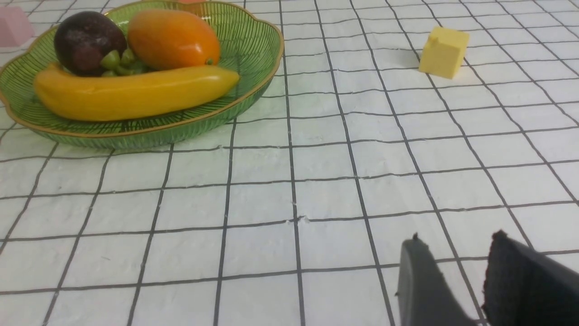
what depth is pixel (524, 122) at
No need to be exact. around 35cm
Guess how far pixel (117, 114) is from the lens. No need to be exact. around 34cm
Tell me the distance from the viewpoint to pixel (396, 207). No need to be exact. around 28cm
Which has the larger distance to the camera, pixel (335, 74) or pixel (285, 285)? pixel (335, 74)
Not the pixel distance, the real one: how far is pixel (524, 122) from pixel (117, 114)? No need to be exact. around 34cm
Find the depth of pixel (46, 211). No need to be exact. around 29cm
